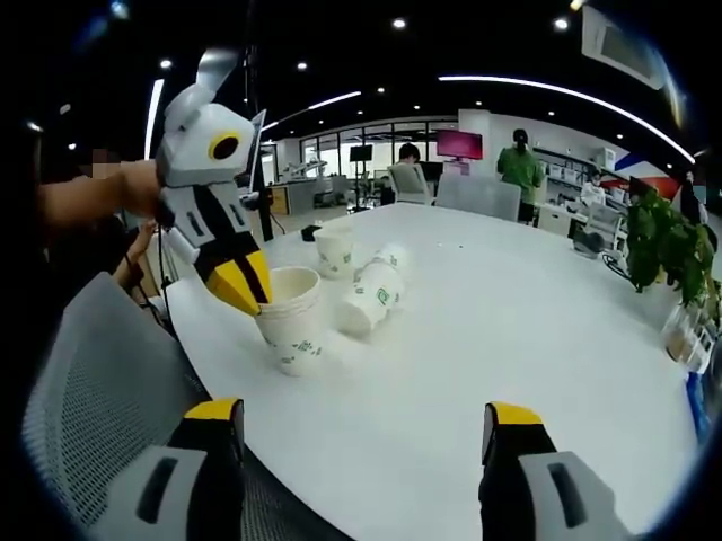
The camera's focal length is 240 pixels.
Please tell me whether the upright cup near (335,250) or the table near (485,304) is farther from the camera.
The upright cup.
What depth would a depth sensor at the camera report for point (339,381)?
Approximately 230 millimetres.
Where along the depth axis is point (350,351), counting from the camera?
Approximately 272 millimetres.
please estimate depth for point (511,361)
Approximately 233 millimetres.
